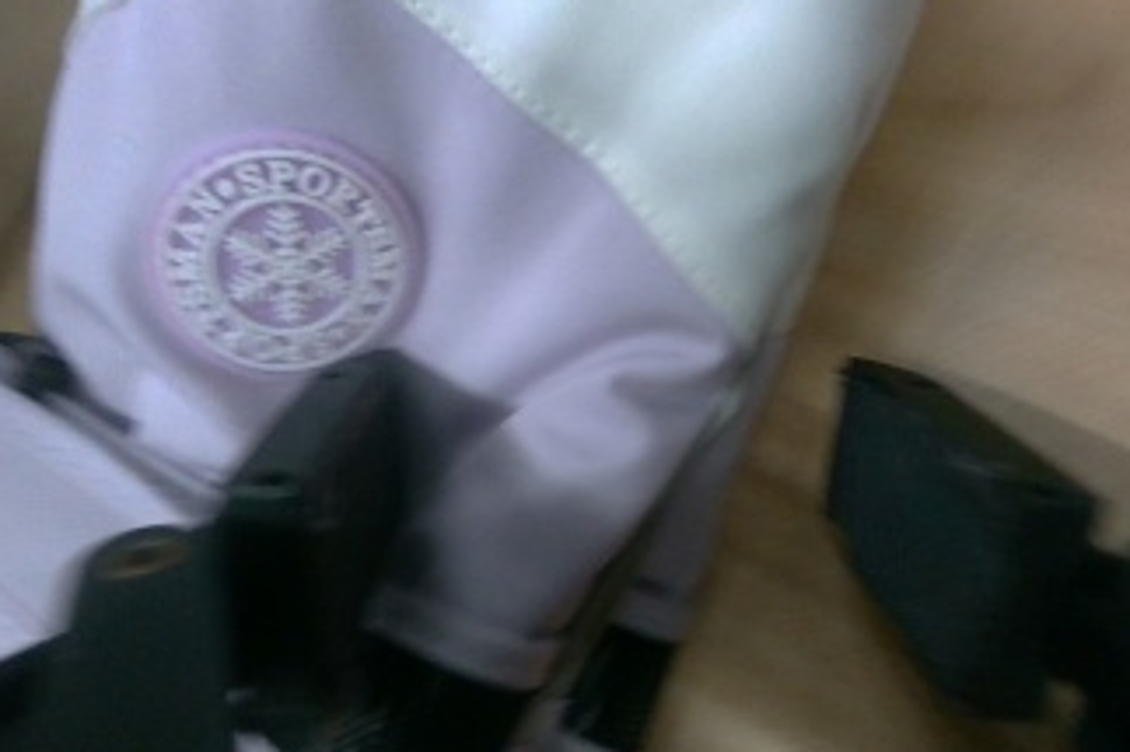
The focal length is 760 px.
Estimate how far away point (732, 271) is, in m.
0.09
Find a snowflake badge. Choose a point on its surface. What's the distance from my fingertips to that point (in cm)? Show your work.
Where the fingertips would meet: at (601, 421), depth ≈ 11.2 cm
Snowflake badge: at (281, 236), depth ≈ 9.9 cm
Forward = object depth - fingertip depth = 9.9 - 11.2 = -1.3 cm
Right of the fingertips ≈ -4.2 cm
Down from the fingertips ≈ -2.5 cm
Distance = sqrt(forward^2 + right^2 + down^2) = sqrt((-1.3)^2 + (-4.2)^2 + (-2.5)^2) = 5.1 cm
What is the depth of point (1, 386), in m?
0.11
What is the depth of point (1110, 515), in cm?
9.6
